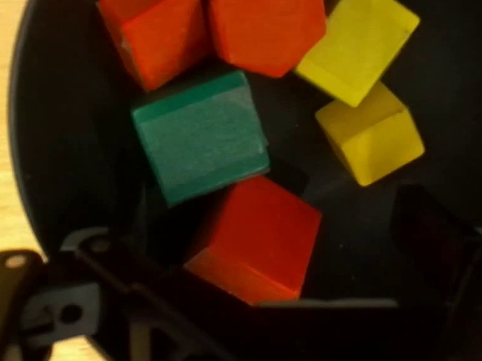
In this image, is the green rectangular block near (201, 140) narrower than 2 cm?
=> No.
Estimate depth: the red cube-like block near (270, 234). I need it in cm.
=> 16.2 cm.
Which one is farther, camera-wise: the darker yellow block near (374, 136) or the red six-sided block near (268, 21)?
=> The darker yellow block.
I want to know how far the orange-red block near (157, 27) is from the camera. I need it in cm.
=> 14.1 cm.
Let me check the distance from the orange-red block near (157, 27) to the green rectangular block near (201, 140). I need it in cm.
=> 3.8 cm.
